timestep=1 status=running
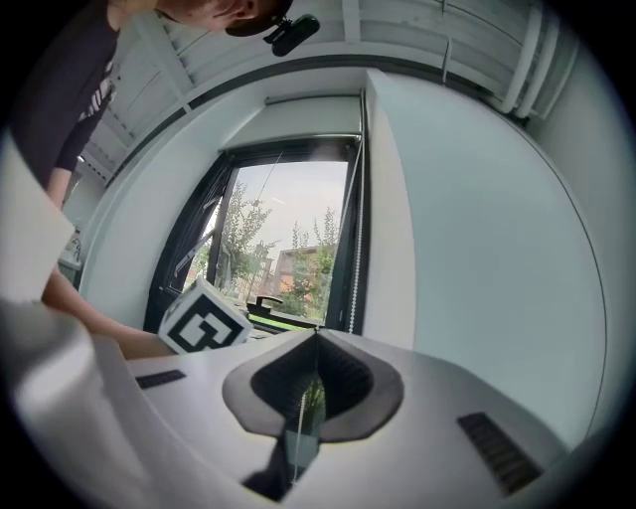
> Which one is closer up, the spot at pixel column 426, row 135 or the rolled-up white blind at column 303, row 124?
The spot at pixel column 426, row 135
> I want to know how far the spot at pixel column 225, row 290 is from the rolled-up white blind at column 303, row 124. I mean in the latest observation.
90.4 centimeters
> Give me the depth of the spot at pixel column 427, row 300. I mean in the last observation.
8.9 centimeters
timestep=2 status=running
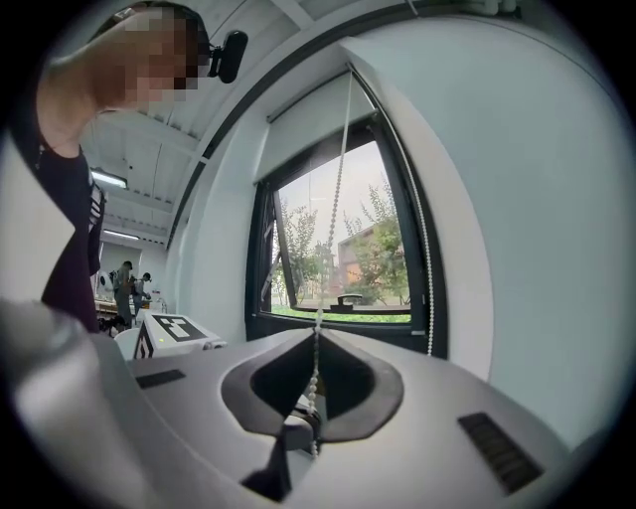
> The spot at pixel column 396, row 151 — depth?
39.2 centimeters
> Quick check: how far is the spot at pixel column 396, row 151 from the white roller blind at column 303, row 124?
59.5 centimeters
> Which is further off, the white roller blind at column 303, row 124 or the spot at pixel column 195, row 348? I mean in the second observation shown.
The white roller blind at column 303, row 124
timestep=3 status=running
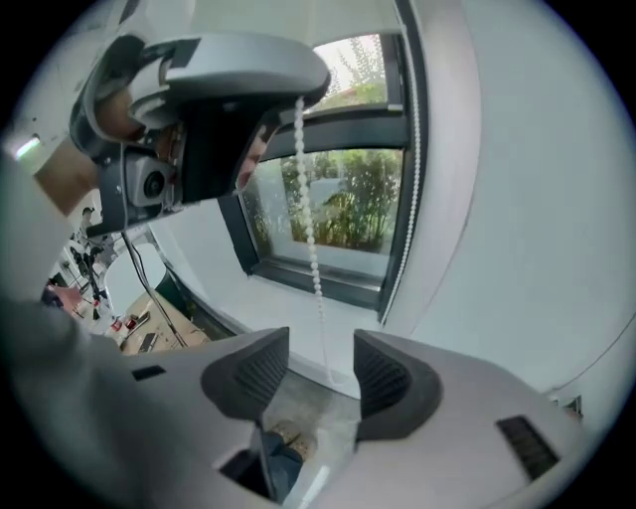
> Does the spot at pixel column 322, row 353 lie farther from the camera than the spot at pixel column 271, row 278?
No
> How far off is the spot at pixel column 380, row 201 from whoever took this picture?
51.7 centimeters
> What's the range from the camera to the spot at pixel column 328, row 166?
52.1 centimeters
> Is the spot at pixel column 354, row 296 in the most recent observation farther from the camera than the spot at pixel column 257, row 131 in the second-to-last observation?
No
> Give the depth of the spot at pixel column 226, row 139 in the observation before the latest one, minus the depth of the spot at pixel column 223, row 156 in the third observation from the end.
46.3 centimeters
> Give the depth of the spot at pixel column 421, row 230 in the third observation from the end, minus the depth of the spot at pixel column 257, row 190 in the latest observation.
-59.9 centimeters
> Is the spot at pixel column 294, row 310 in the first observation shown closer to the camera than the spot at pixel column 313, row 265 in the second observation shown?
Yes
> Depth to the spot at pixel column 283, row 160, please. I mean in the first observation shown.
66.5 centimeters
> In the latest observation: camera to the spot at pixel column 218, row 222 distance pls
61.5 centimeters
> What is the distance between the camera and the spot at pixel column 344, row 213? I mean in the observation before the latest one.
64.8 centimeters
